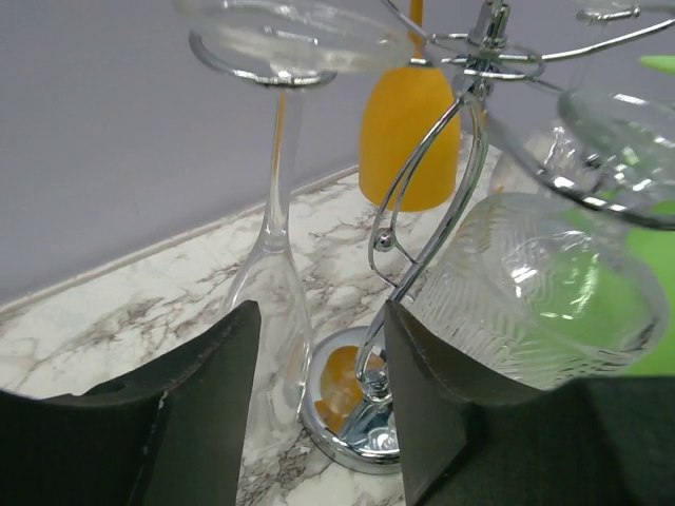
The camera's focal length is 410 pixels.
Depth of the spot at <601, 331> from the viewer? From where the picture was taken, the spot at <601, 331> is about 12 centimeters away.
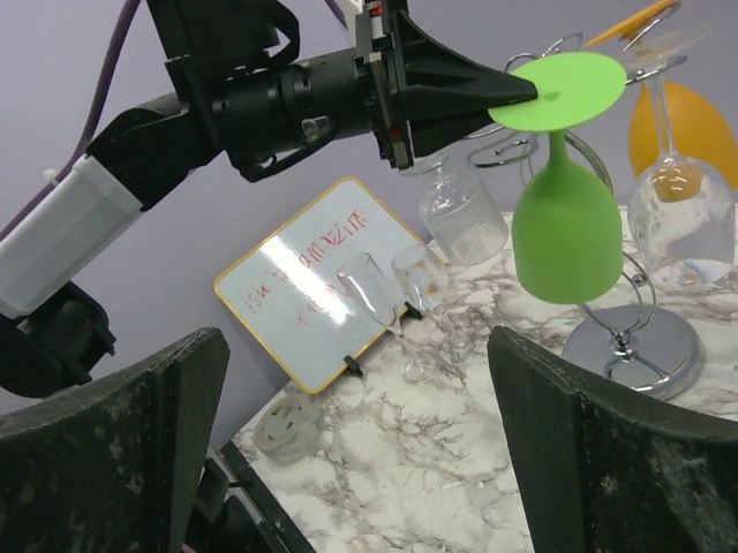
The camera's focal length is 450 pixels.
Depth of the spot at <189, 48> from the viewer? From where the picture was taken, the spot at <189, 48> is about 28 centimeters away.
